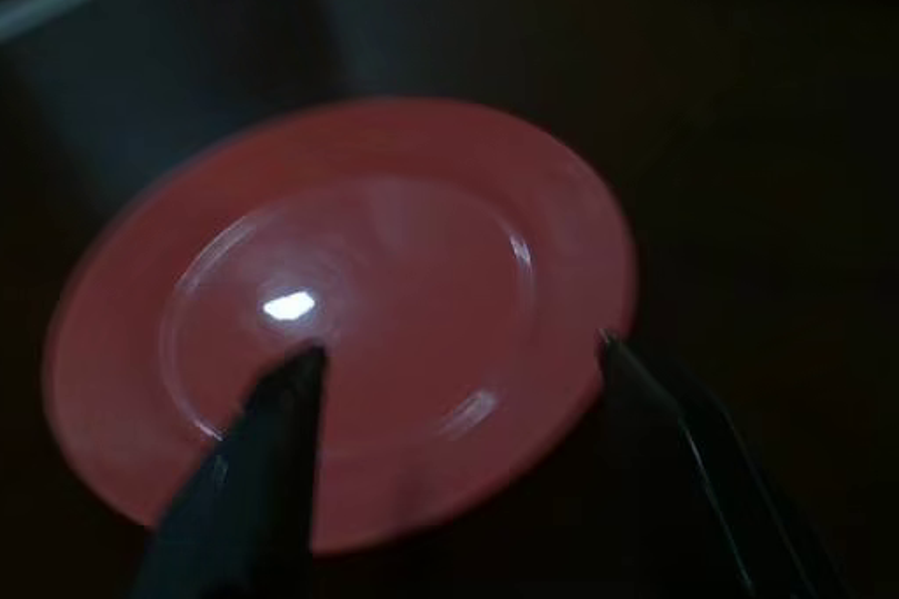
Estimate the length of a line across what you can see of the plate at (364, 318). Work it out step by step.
True size ≈ 19.3 cm
Edge pixels: (49, 420), (628, 234)
Size in the image = √((628 - 49)² + (420 - 234)²) = 608 px
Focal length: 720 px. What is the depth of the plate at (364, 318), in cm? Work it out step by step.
Distance from the camera = focal length × true size / size in the image = 720 × 19.3 / 608 = 22.9 cm
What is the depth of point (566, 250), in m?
0.234
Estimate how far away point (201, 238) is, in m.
0.280
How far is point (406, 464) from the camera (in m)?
0.190
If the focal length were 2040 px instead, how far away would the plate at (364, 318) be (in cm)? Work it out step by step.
Distance from the camera = focal length × true size / size in the image = 2040 × 19.3 / 608 = 64.8 cm
